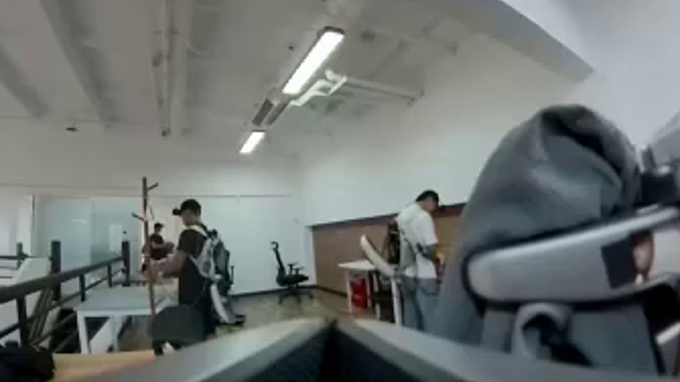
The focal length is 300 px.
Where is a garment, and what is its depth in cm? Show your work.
Location: (413, 220)
Edges: (413, 203), (422, 278)
Size in pixels = sqrt((422 - 413)**2 + (278 - 203)**2) = 76 px
Actual size ~ 65.7 cm
Depth = focal length * actual size / size in pixels = 300 * 65.7 / 76 = 259.3 cm
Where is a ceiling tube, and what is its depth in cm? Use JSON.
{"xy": [331, 37], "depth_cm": 251.7}
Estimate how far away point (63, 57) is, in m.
3.275
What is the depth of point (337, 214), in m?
5.356
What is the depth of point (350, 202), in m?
5.040
